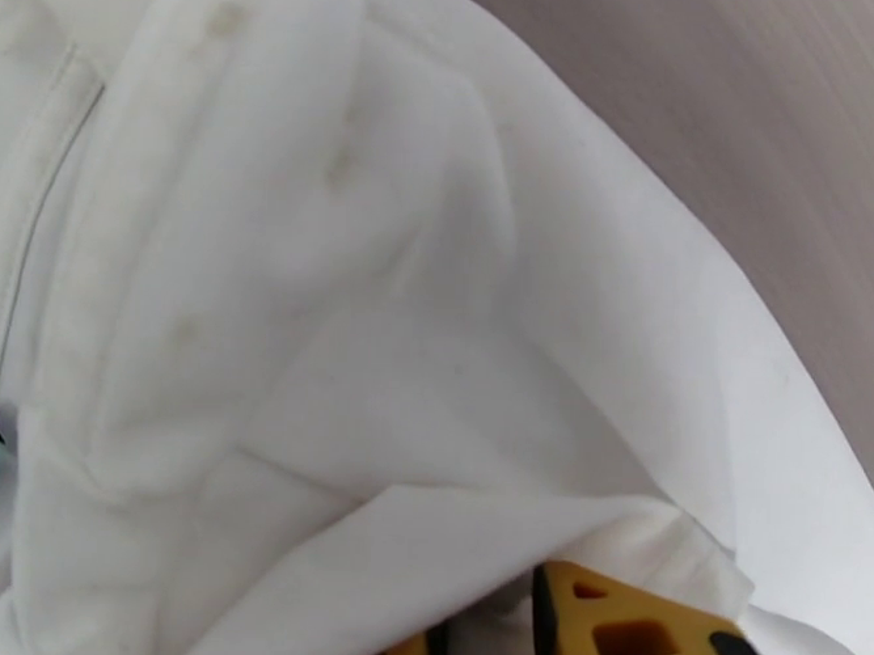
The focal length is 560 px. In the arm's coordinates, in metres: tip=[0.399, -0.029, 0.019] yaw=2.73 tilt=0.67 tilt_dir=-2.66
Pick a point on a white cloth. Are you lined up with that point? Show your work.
White cloth: pixel (358, 329)
Where the gripper would land if it went straight down: (484, 597)
Offset right in the picture ≈ -0.019 m
Offset up in the picture ≈ 0.048 m
Picture right, in the arm's axes = (cos(yaw), sin(yaw)) = (cos(2.73), sin(2.73)) = (-0.916, 0.400)
Picture up, in the arm's axes = (-sin(yaw), cos(yaw)) = (-0.400, -0.916)
Move = offset right * picture right + offset up * picture up = -0.019 * (-0.916, 0.400) + 0.048 * (-0.400, -0.916) = (-0.002, -0.052) m
New position = tip + move = (0.399, -0.029) + (-0.002, -0.052) = (0.397, -0.081) m
Length of the move = sqrt((-0.002)^2 + (-0.052)^2) = 0.052 m
Lined up (within 0.02 m)? 0.052 >= 0.02, so no
